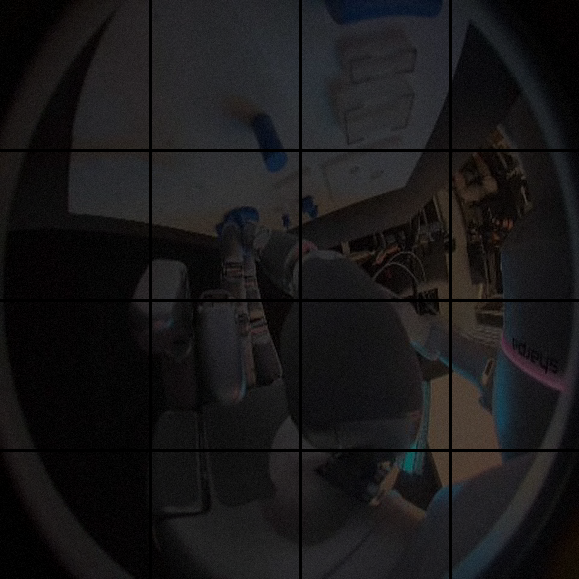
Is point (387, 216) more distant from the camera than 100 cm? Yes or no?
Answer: No
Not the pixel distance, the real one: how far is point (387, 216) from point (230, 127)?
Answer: 52.3 cm
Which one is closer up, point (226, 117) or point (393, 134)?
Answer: Point (226, 117)
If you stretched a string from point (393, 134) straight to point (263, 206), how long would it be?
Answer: 20.7 cm
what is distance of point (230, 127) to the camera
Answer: 10.8 cm
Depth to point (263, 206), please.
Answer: 25.1 cm
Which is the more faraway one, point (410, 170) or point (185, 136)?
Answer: Point (410, 170)
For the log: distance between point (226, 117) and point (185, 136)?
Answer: 3.7 cm
